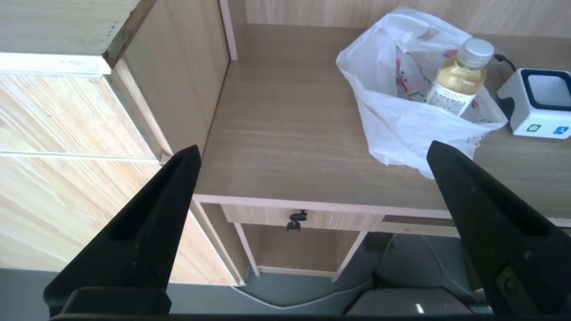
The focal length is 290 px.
Camera-to-spot at (433, 201) range? Give it in millimetres. Answer in JSON.
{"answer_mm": 458}
Let me check the distance from the spot at (545, 22) to the spot at (401, 37). Give it in millimetres. Answer in JSON.
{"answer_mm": 380}
Find the real distance, not the image one, between the spot at (362, 174) and the spot at (462, 225). Give it in millimetres. Answer in JSON.
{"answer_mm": 386}
